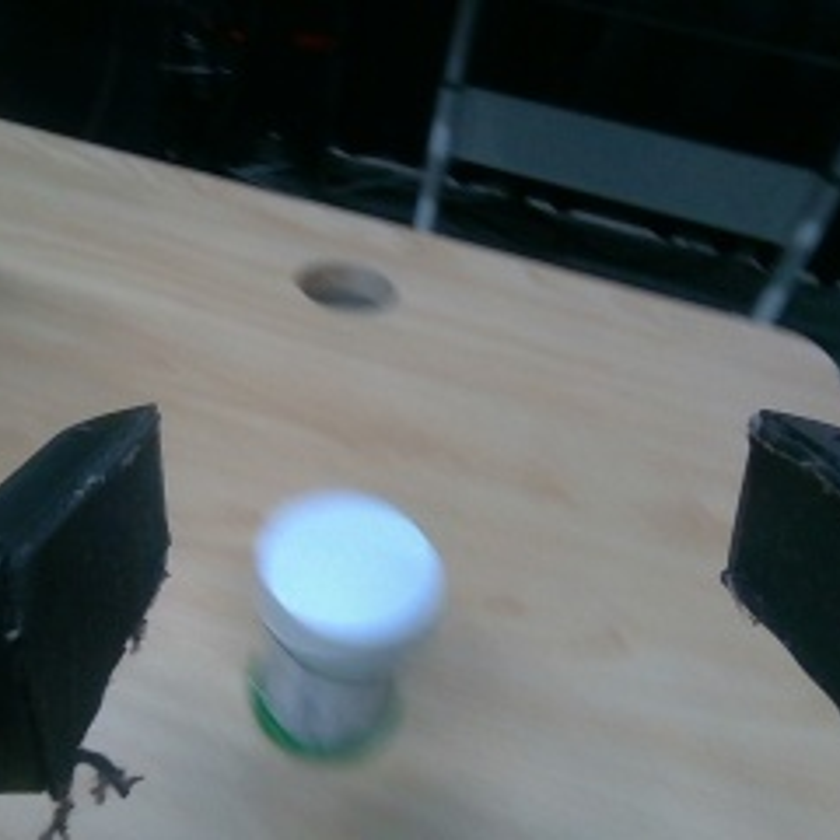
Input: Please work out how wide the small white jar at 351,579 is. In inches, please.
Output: I'd put it at 1.4 in.
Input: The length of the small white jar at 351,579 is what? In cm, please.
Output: 6.7 cm, roughly.
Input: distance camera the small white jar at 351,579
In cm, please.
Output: The depth is 16.6 cm.
